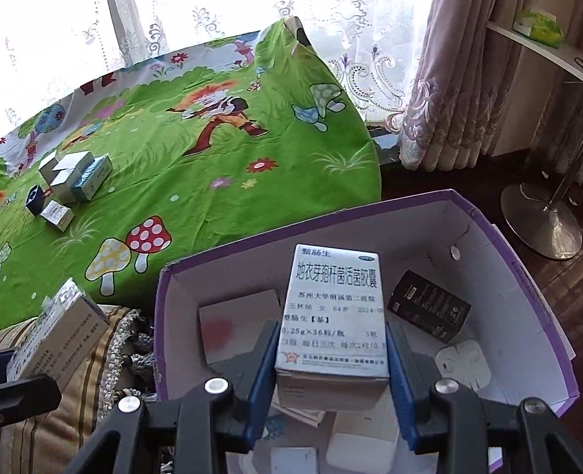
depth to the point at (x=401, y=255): 0.348 m
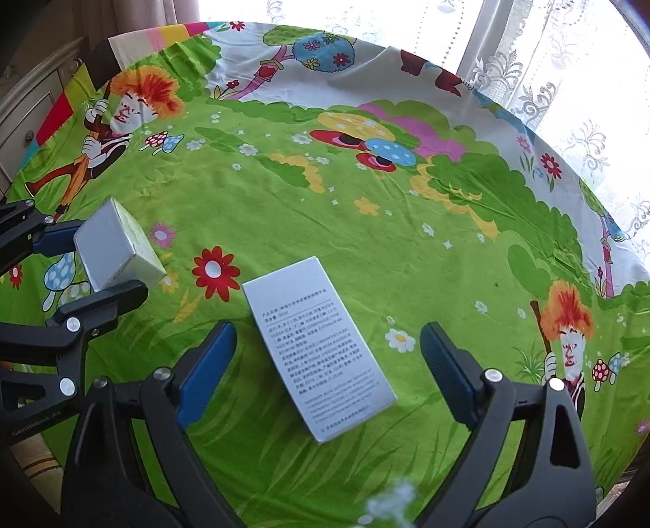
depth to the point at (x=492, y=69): 0.249 m
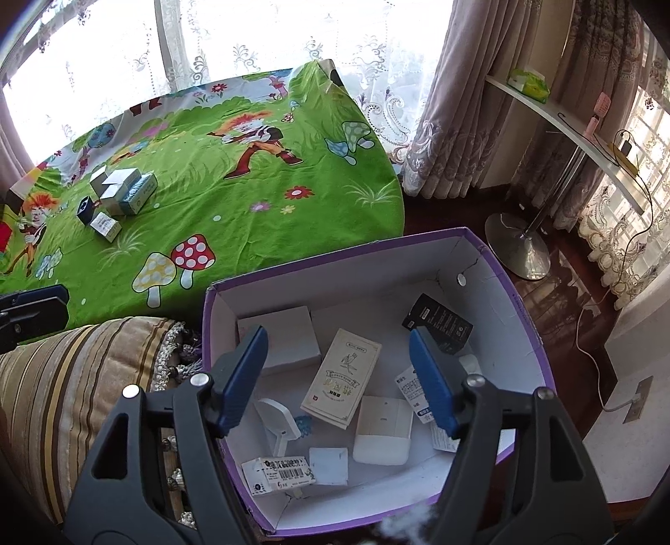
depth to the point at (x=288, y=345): 0.273 m
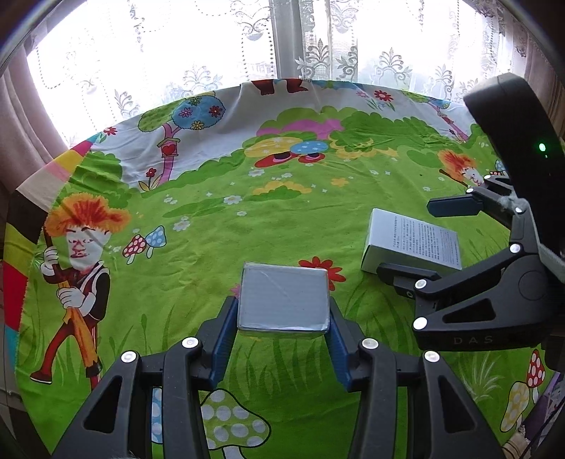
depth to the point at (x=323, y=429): 0.105 m
